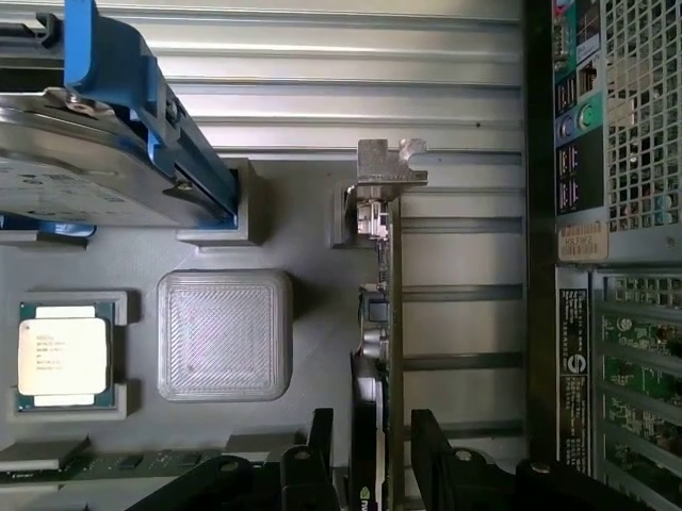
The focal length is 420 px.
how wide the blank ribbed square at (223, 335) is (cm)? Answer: 2.8
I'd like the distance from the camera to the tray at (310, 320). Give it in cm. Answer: 22.8
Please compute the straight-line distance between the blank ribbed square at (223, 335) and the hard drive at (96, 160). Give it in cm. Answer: 5.8
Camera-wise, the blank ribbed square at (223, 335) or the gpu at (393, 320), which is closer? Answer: blank ribbed square
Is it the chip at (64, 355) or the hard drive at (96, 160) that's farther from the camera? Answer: chip
